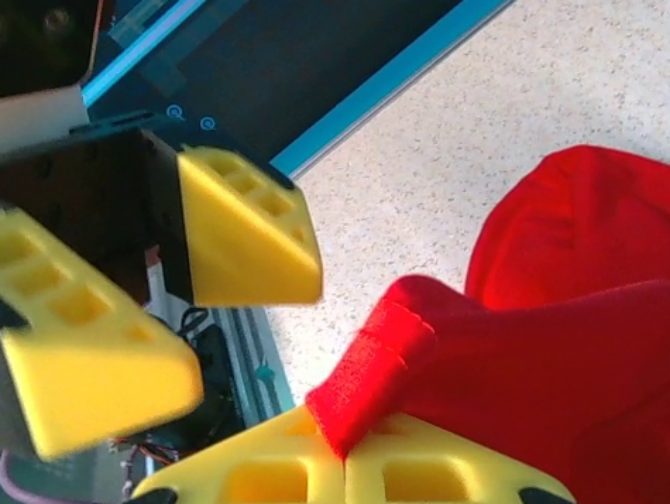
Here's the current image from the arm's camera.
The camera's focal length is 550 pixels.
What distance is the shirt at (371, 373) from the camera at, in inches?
3 inches
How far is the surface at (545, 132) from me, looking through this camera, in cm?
48 centimeters
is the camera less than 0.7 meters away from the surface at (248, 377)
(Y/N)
Y
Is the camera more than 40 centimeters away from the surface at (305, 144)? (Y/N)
Y
